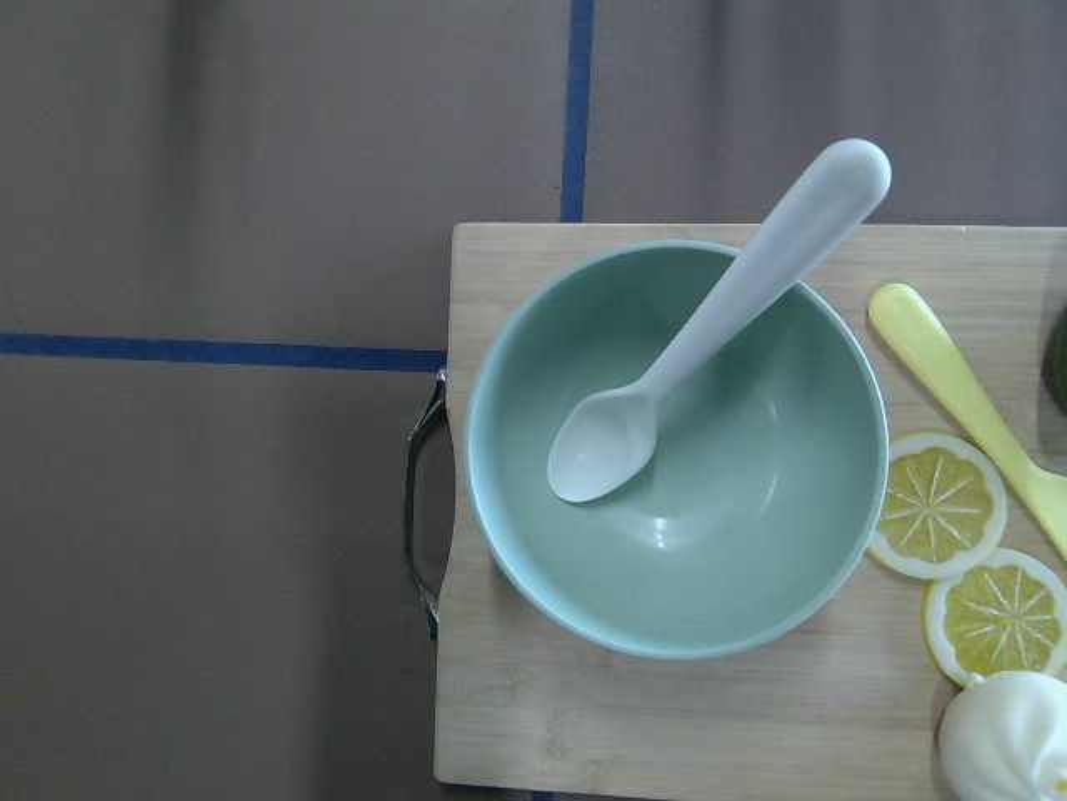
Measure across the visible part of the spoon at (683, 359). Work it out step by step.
True size ~ 16.0 cm
Edges: (556, 491), (883, 153)
Apparent size = sqrt((883 - 556)**2 + (491 - 153)**2) = 470 px
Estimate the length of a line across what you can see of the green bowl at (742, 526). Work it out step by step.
True size ~ 13.4 cm
Edges: (676, 242), (676, 658)
Apparent size = 658 - 242 = 416 px
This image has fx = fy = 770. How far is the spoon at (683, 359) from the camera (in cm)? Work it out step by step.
Distance from the camera = focal length * true size / apparent size = 770 * 16.0 / 470 = 26.2 cm
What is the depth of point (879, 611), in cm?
31.5
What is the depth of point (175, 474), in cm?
35.7
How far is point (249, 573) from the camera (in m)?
0.353
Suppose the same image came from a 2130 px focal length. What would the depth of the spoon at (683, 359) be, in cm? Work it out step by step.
Distance from the camera = focal length * true size / apparent size = 2130 * 16.0 / 470 = 72.5 cm
